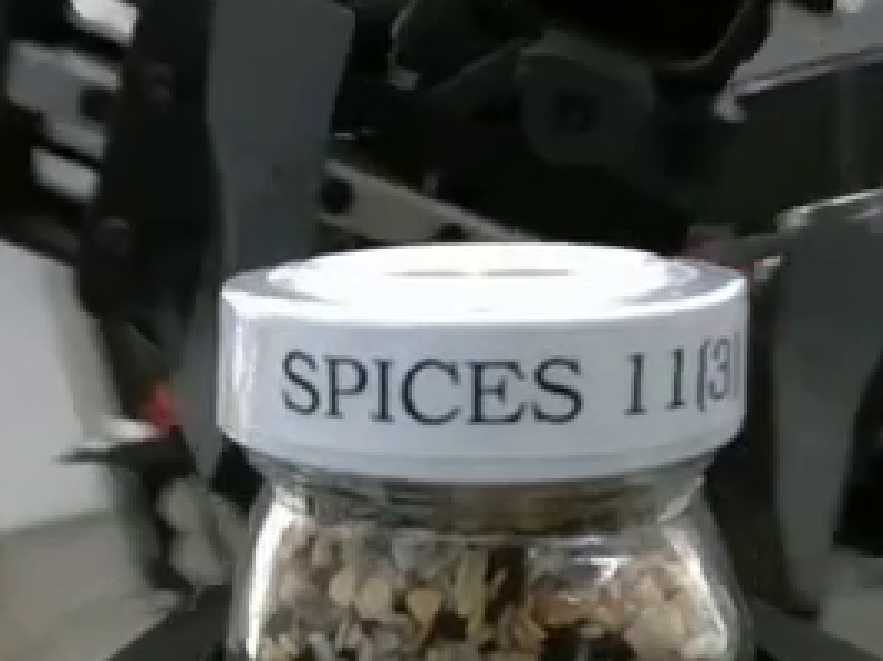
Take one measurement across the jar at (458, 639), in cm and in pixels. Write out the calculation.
Physical size ≈ 4.1 cm
Edge pixels: (229, 642), (743, 637)
Size in the image = √((743 − 229)² + (642 − 637)²) = 514 px
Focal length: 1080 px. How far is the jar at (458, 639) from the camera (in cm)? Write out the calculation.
Distance from the camera = focal length × physical size ÷ size in the image = 1080 × 4.1 ÷ 514 = 8.6 cm
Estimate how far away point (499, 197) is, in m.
0.184
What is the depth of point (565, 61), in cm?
18.0
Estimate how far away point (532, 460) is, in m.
0.080
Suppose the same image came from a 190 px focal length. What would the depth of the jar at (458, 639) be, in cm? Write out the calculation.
Distance from the camera = focal length × physical size ÷ size in the image = 190 × 4.1 ÷ 514 = 1.5 cm
